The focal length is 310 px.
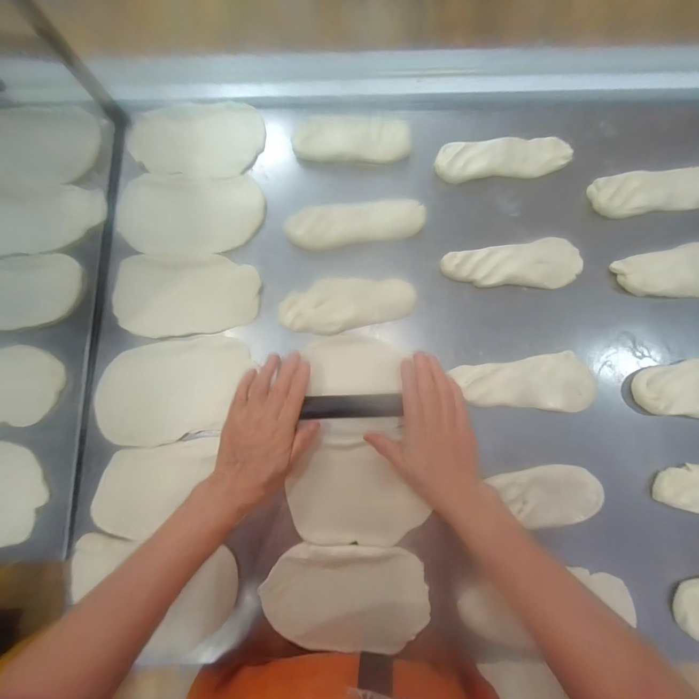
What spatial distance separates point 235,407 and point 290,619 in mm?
219

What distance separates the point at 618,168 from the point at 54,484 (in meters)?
0.814

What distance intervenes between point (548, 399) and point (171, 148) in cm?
59.9

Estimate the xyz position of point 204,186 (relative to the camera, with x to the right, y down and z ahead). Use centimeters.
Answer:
(-19.9, -22.3, 42.4)

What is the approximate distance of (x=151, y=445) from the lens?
0.354m

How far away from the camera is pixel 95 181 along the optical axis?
0.419 m

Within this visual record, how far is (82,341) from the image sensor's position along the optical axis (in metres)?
0.387

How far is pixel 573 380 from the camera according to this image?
38.5 centimetres

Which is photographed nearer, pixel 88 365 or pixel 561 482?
pixel 561 482

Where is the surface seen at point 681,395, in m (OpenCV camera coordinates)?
(0.387, 0.054, 0.360)

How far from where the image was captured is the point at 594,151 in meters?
0.420

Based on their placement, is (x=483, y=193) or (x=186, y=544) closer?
(x=186, y=544)

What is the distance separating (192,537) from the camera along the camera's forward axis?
25.7 centimetres

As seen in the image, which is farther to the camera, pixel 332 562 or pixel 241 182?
pixel 241 182

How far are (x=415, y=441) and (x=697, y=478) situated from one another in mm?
330

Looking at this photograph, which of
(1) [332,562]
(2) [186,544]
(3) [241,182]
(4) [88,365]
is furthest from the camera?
(3) [241,182]

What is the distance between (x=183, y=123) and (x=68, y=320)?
30.3cm

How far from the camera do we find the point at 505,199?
425mm

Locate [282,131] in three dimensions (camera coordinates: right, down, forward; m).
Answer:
(-0.094, -0.307, 0.436)

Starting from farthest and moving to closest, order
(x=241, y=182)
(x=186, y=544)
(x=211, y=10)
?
1. (x=211, y=10)
2. (x=241, y=182)
3. (x=186, y=544)

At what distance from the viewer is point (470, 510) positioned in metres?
0.294

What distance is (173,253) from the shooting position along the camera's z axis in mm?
410

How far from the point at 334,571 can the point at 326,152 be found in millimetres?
518
